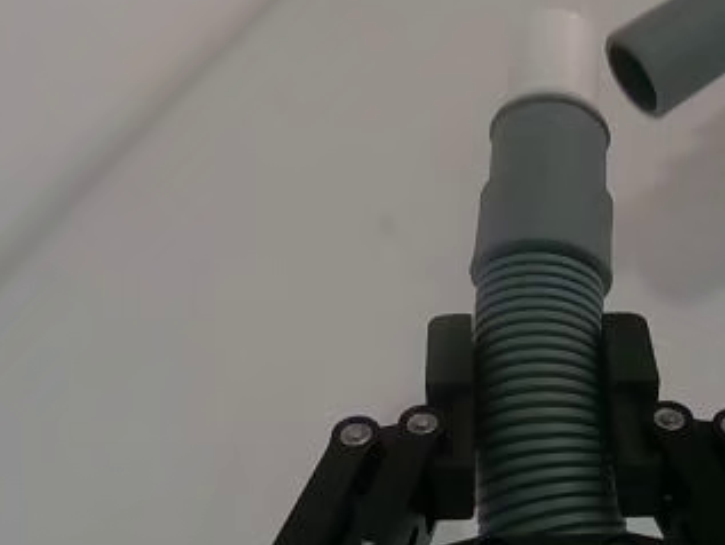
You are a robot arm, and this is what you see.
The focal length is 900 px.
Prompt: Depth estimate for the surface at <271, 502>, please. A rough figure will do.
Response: 27 cm

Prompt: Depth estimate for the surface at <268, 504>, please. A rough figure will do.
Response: 27 cm

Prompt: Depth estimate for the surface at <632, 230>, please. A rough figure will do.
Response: 31 cm

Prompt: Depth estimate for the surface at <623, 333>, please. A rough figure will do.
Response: 15 cm

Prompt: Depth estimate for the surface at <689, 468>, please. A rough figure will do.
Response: 13 cm

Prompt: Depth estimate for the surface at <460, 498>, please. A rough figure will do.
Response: 15 cm

